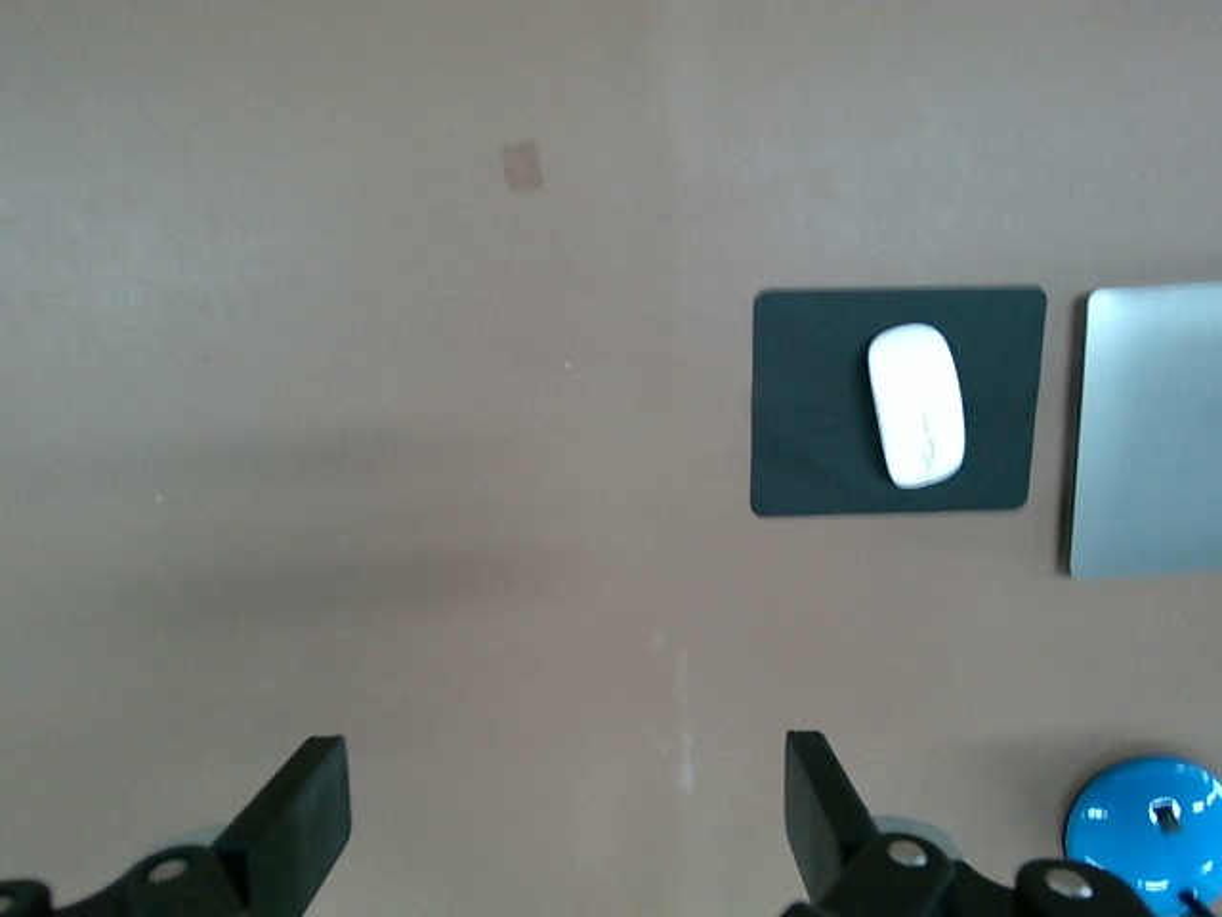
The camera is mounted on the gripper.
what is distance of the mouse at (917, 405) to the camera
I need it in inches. 20.3 inches.
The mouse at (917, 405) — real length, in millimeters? 115 millimeters.
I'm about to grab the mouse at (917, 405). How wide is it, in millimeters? 62 millimeters.
